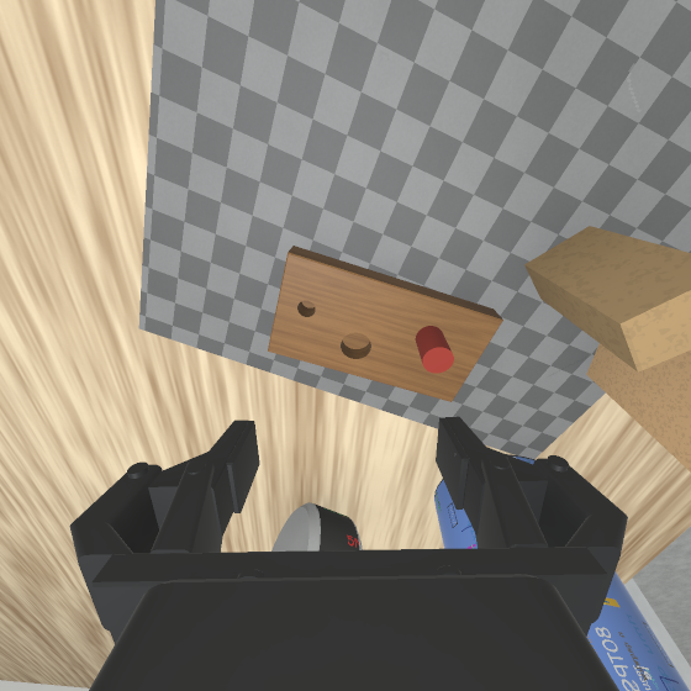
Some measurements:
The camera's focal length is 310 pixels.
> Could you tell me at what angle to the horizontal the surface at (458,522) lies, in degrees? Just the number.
90
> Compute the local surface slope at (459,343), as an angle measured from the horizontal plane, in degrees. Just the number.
0
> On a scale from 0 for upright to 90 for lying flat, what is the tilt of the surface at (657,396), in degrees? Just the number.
0
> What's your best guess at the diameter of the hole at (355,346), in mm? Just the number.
13
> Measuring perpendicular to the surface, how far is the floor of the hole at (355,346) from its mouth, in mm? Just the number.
9
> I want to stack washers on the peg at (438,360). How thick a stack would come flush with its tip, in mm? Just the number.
18
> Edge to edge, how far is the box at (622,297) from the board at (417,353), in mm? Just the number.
18
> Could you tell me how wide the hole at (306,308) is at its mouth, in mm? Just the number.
7
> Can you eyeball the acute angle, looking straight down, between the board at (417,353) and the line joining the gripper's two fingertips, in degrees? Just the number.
18
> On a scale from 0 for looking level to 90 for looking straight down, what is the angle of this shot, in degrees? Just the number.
60
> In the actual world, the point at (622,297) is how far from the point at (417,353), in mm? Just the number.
70
